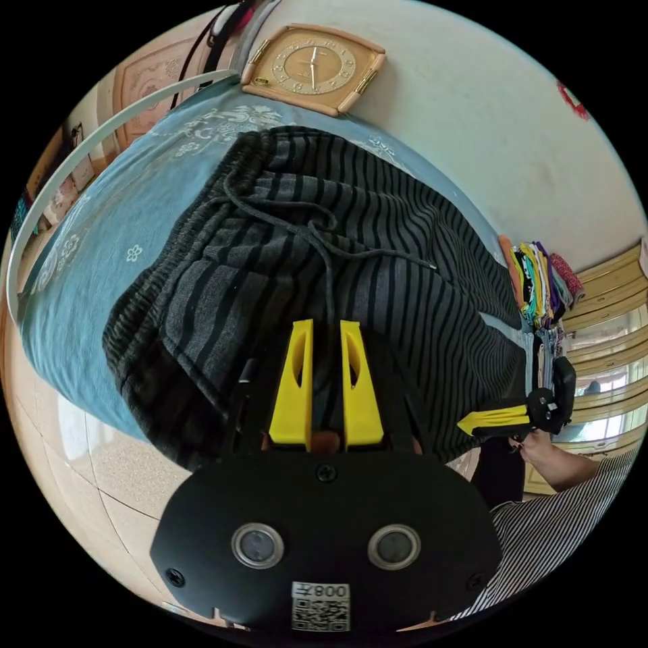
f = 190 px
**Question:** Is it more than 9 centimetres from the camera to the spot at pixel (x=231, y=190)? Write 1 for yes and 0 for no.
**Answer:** 1

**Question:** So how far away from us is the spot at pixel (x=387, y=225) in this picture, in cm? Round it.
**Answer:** 32 centimetres.

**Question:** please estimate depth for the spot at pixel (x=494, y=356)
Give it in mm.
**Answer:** 426 millimetres.

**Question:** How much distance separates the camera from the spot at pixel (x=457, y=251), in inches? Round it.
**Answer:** 17 inches.

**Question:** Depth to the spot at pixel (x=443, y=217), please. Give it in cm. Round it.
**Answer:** 46 centimetres.

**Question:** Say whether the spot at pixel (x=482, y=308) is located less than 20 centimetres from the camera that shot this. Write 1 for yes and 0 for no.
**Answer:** 0

